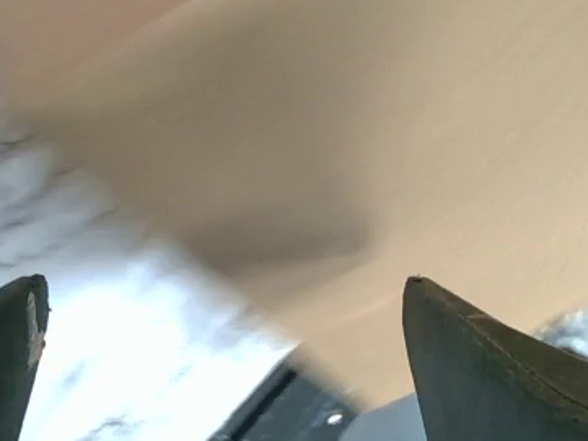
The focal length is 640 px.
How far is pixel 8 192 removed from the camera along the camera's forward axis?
0.507 feet

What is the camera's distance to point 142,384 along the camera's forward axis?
241 mm

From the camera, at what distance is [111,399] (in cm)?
23.0

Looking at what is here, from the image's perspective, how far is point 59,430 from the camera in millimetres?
214

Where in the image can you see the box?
[456,57]

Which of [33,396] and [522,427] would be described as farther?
[33,396]

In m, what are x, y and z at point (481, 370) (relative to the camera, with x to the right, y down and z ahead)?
(0.029, 0.024, 0.104)

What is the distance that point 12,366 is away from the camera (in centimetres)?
12.5

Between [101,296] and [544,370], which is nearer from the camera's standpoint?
[544,370]

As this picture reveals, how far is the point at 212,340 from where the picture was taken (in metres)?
0.267

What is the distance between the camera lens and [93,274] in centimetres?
19.2

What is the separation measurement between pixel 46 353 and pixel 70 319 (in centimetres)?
1.3

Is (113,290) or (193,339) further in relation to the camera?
(193,339)

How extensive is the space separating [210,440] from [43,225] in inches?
7.12

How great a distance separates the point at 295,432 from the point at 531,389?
12.83 inches

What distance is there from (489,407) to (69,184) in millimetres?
120

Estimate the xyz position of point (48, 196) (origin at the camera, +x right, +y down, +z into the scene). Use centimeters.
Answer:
(-6.5, -0.6, 16.5)

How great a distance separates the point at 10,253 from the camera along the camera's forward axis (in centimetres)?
16.4
